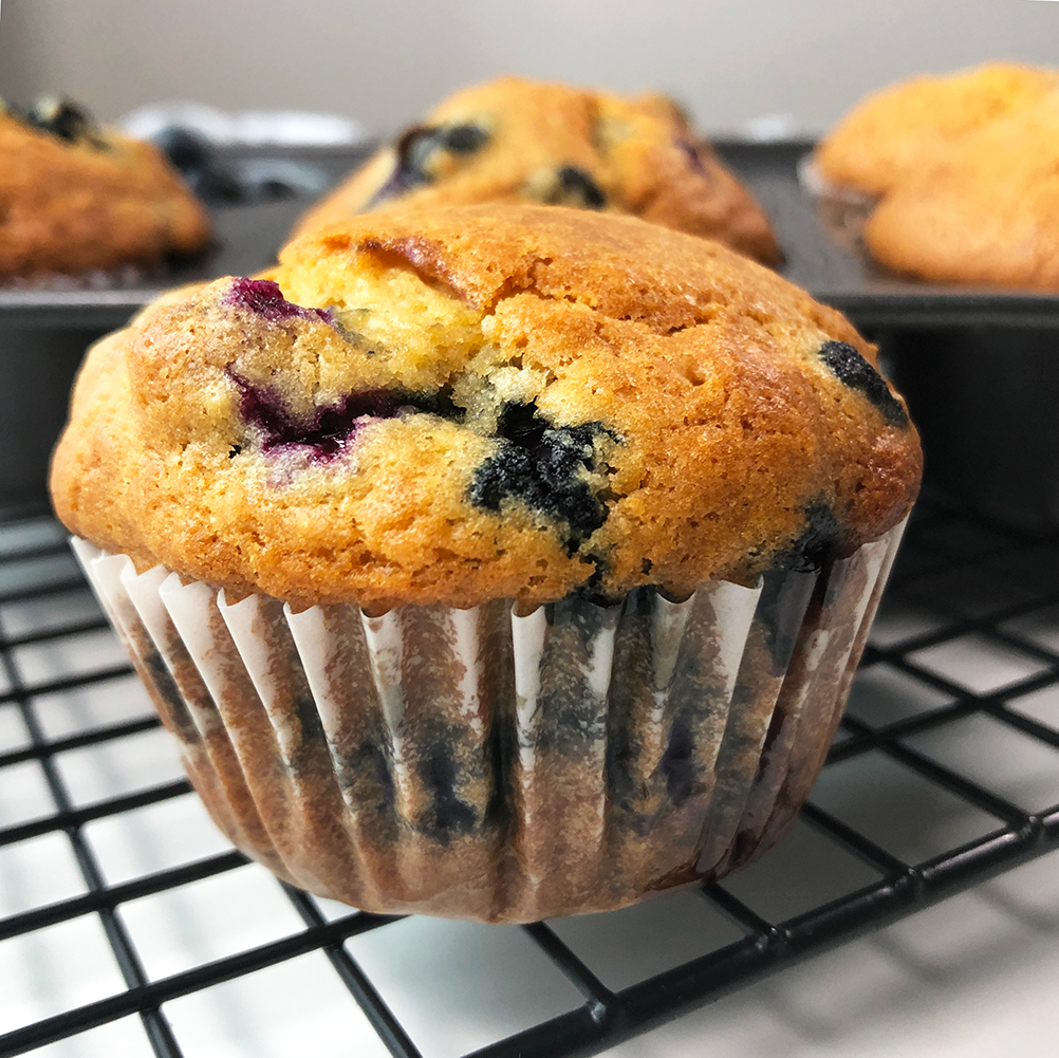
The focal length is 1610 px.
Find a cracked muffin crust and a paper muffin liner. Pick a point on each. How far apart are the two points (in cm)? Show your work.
Cracked muffin crust: pixel (484, 422), depth ≈ 13.7 cm
Paper muffin liner: pixel (499, 728), depth ≈ 14.0 cm
Difference across the image ≈ 2.7 cm
Depth difference = 14.0 - 13.7 = 0.3 cm
Total distance = √(difference across the image² + depth difference²) = √(2.7² + 0.3²) = 2.7 cm
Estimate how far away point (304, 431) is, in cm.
13.6
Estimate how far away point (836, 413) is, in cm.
14.2
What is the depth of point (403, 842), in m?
0.14
